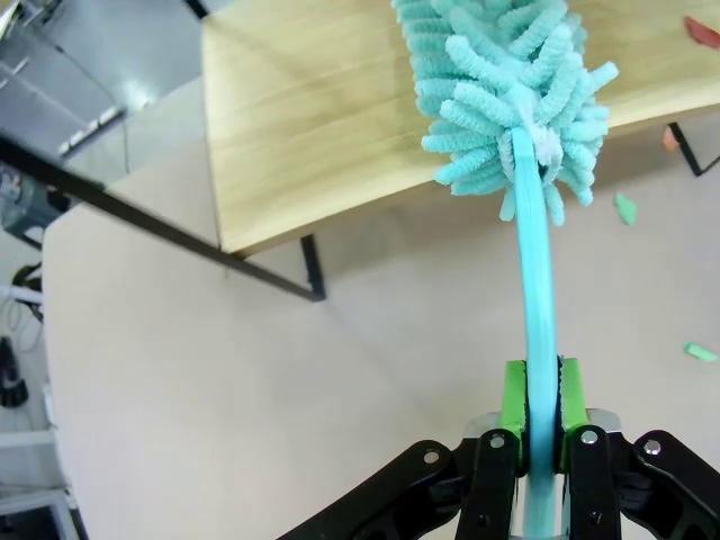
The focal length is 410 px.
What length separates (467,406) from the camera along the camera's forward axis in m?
0.32

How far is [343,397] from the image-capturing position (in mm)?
321

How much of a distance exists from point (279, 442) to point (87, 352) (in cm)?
20.6

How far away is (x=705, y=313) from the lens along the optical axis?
0.34 m

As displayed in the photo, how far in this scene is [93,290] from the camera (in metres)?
0.33

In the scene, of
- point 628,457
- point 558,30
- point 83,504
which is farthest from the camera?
point 83,504

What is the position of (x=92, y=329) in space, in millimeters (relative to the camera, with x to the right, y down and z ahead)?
(-262, 36, 324)

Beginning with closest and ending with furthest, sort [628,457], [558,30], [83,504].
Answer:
[628,457], [558,30], [83,504]

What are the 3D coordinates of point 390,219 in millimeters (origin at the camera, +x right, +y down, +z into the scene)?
(20, -62, 350)

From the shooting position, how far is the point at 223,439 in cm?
31.1

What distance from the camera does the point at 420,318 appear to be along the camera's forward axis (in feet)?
1.10

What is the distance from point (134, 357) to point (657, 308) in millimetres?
507

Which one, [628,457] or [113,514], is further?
[113,514]

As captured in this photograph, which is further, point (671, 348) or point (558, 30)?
point (671, 348)

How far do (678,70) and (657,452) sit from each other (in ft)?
0.94

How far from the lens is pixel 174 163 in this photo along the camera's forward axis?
1.222 feet

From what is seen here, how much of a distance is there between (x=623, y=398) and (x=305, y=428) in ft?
0.96

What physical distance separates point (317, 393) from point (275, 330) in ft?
0.21

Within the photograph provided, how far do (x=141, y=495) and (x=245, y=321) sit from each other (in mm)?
194

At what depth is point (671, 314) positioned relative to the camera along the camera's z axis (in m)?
0.34

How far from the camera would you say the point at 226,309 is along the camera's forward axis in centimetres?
33.2

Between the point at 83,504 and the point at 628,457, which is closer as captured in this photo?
the point at 628,457

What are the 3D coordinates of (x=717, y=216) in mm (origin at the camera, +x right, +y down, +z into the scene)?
(433, -92, 364)
